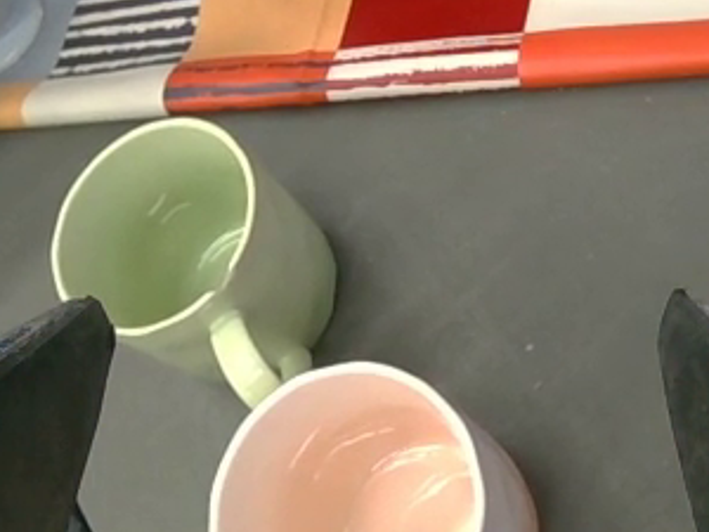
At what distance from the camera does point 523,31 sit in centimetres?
40.9

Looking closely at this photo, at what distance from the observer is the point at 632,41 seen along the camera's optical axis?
38.1cm

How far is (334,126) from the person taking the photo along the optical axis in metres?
0.44

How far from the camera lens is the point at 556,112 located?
397 mm

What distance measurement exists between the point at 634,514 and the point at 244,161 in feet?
0.61

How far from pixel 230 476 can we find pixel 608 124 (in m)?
0.21

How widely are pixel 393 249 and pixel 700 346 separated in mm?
275

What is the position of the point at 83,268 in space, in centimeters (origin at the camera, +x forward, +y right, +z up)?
(36.5, -10.4, 0.0)

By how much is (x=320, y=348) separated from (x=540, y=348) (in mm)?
95

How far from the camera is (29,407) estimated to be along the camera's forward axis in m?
0.12

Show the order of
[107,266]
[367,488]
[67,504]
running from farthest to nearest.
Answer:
[107,266] > [367,488] > [67,504]

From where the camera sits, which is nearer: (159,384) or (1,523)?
(1,523)

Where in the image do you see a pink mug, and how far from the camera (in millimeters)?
[362,530], 353 millimeters

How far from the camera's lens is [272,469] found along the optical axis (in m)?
0.31

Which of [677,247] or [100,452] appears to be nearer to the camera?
[677,247]

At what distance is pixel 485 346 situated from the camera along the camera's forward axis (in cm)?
37.2

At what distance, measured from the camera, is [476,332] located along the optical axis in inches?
14.78

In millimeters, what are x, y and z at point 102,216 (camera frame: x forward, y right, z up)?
(376, -100, 20)

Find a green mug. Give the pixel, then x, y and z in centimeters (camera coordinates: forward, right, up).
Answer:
[161,242], at (40.5, -8.2, 1.1)
